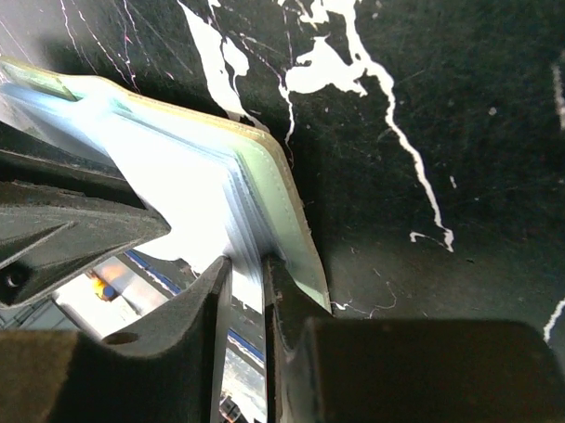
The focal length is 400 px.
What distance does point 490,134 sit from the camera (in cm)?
6.5

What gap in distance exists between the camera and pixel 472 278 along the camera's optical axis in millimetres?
91

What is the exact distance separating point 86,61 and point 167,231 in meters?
0.07

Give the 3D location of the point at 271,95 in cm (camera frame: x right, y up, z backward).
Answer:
(-0.3, 2.7, -9.2)

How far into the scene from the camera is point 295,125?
0.09 meters

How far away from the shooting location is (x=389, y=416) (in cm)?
3.0

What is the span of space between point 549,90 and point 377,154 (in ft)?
0.11

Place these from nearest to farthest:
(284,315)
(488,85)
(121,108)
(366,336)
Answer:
(366,336), (488,85), (284,315), (121,108)

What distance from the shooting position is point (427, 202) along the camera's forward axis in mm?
84

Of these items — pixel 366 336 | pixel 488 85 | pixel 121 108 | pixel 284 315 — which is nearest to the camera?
pixel 366 336

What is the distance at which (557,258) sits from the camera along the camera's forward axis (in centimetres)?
7.3

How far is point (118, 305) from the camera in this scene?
83.5 centimetres

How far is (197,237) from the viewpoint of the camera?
156 millimetres

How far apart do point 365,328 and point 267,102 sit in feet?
0.23

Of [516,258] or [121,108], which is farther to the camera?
[121,108]

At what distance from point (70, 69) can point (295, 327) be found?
14.2cm

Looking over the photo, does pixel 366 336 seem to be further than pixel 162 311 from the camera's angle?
No

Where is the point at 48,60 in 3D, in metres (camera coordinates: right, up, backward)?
(-0.099, 0.064, -0.165)

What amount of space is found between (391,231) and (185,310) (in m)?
0.05

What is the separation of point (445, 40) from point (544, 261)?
45mm

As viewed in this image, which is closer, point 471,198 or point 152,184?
point 471,198

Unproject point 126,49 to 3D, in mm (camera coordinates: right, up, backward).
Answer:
(-47, 49, -119)

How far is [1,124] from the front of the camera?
0.15 m
